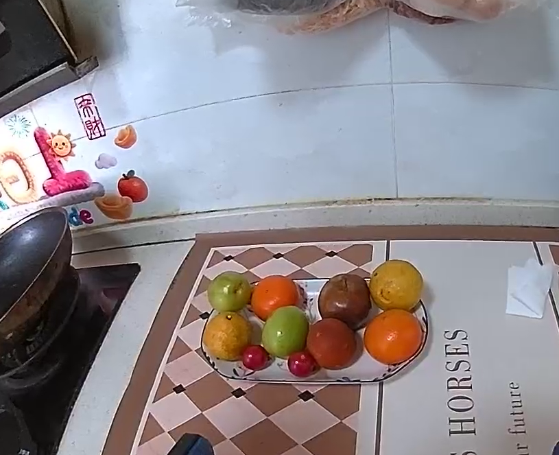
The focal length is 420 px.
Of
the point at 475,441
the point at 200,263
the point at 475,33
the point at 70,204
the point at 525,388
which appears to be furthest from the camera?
the point at 70,204

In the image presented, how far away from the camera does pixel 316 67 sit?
1.762 ft

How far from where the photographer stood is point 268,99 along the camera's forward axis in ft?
1.901

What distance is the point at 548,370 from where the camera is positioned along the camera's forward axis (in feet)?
1.269

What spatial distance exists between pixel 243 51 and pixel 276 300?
33.2 centimetres

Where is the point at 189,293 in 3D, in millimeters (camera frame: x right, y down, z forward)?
(-139, 95, 635)

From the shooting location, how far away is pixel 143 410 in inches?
19.01

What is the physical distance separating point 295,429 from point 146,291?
0.363 m

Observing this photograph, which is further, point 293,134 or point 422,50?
point 293,134

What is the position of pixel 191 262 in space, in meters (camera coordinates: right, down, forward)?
(-0.148, 0.053, 0.697)

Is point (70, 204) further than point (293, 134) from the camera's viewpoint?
Yes

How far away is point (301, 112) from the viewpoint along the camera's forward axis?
583 mm

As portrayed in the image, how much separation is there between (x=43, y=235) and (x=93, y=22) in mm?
356

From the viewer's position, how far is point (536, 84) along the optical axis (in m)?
0.466

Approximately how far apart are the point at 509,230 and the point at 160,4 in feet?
2.018

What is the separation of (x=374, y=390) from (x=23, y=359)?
1.653 feet

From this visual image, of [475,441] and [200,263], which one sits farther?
[200,263]

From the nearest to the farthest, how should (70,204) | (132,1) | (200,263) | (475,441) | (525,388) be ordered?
(475,441), (525,388), (132,1), (200,263), (70,204)

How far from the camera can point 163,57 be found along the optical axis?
0.564 metres

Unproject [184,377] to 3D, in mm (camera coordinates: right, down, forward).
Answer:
(-128, 183, 510)

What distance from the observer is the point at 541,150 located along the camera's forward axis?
1.704 feet

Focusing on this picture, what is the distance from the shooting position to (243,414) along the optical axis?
0.447m

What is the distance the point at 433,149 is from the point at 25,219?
0.706 m
